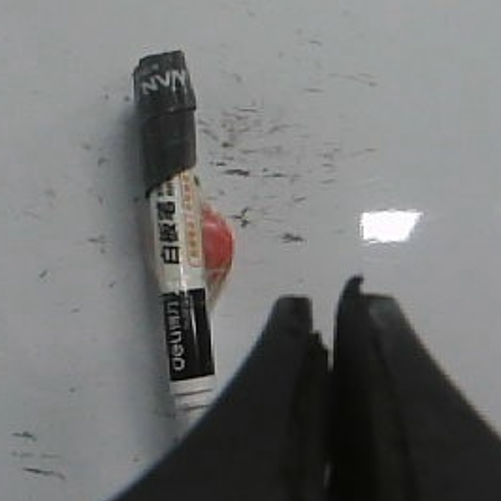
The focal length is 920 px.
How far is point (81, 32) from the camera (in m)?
0.337
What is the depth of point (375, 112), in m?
0.338
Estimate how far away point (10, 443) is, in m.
0.315
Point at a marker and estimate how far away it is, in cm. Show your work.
Position in the image: (164, 98)
Edges: (153, 240), (201, 236)
Span in the image = sqrt((201 - 153)^2 + (240 - 236)^2) = 48 px
Physical span: about 1.6 cm
Depth = focal length * physical span / span in the image = 920 * 1.6 / 48 = 30.7 cm
